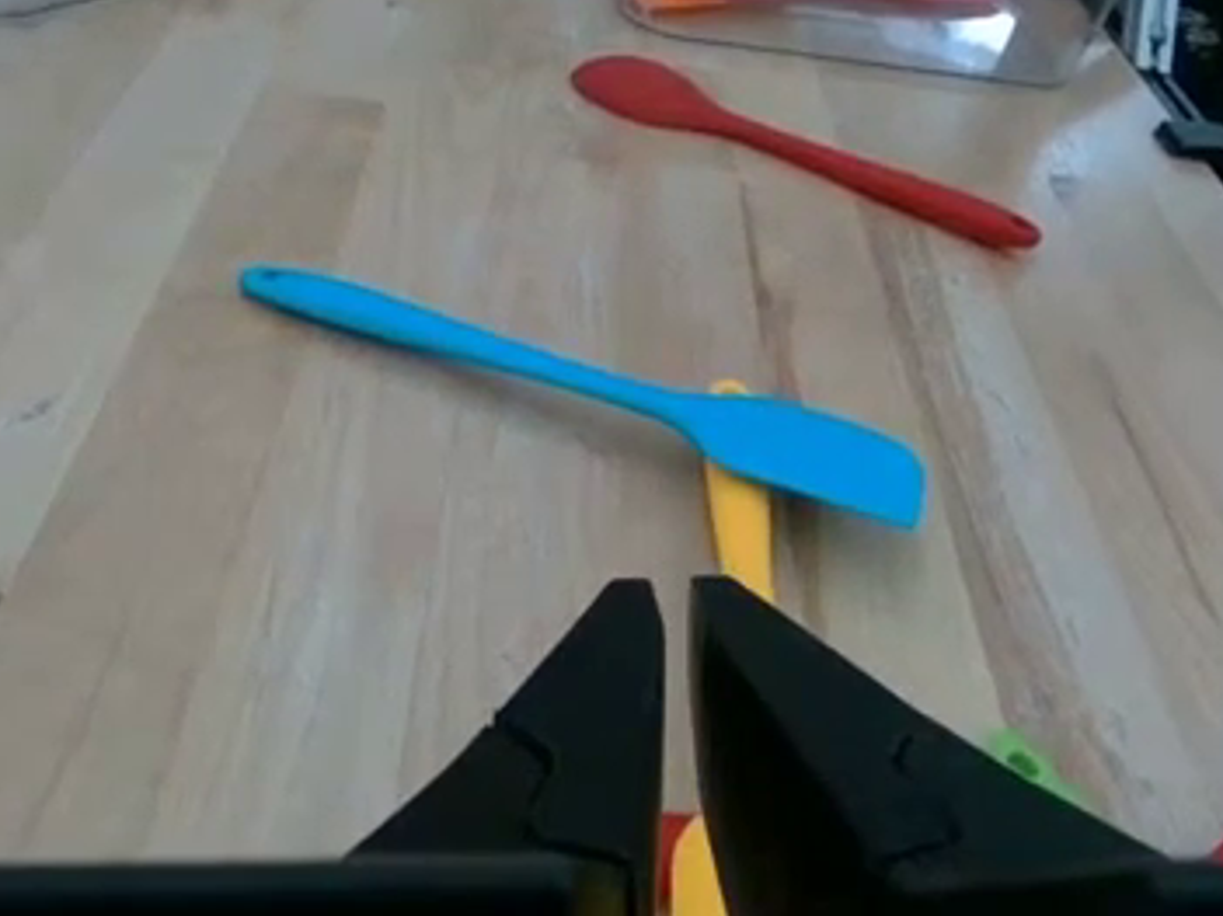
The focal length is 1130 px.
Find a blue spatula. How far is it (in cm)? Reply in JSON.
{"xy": [587, 391], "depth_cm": 31.2}
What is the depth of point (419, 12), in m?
0.502
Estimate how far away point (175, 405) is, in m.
0.300
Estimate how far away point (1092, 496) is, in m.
0.332
